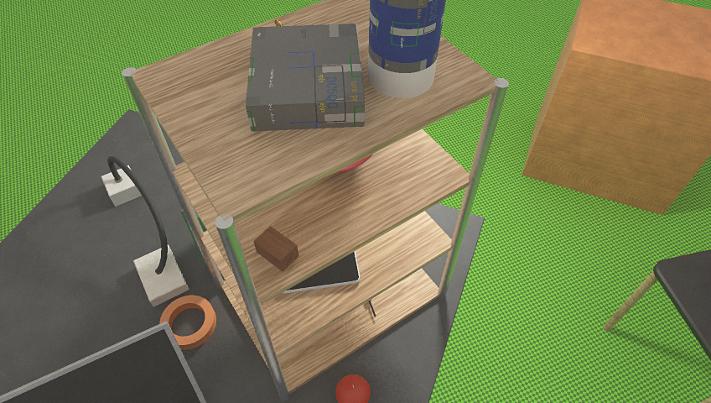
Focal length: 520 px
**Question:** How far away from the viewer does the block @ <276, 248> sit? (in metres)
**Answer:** 0.73

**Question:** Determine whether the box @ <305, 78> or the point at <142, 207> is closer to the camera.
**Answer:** box @ <305, 78>

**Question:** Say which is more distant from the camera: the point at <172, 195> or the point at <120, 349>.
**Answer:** point at <172, 195>

